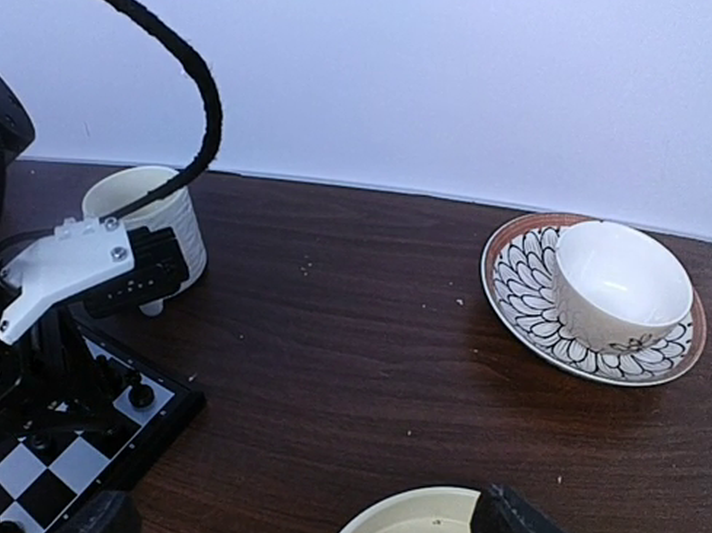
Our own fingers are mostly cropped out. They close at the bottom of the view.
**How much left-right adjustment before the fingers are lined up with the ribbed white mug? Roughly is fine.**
left by 154 millimeters

